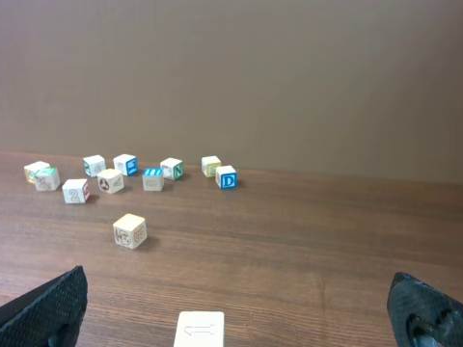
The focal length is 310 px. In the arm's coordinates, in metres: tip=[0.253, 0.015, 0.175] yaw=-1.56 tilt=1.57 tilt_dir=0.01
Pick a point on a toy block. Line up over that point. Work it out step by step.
Toy block: at (129, 230)
Going straight down, the gripper lands: below the image
Offset right in the image ~ -0.131 m
Offset up in the image ~ 0.250 m
Image right, in the arm's axes = (cos(yaw), sin(yaw)) = (cos(-1.56), sin(-1.56)) = (0.011, -1.000)
Image up, in the arm's axes = (-sin(yaw), cos(yaw)) = (1.000, 0.011)
Move = offset right * image right + offset up * image up = -0.131 * (0.011, -1.000) + 0.250 * (1.000, 0.011) = (0.249, 0.134) m
Goal = tip + move = (0.253, 0.015) + (0.249, 0.134) = (0.502, 0.149) m
Length of the move = sqrt(0.249**2 + 0.134**2) = 0.283 m
Lined up to begin with (within 0.02 m)? 0.283 >= 0.02, so no
